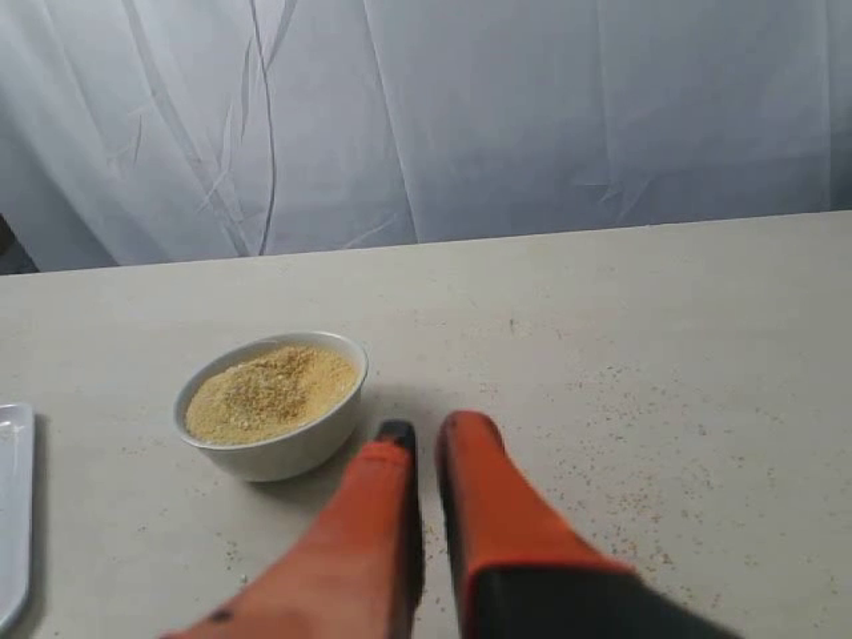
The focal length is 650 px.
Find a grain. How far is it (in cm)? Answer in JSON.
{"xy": [268, 396], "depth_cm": 43.3}
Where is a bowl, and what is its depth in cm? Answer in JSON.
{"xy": [280, 458], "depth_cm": 38.0}
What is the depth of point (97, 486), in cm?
44.9
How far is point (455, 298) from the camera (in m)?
0.599
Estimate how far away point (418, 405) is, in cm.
46.6
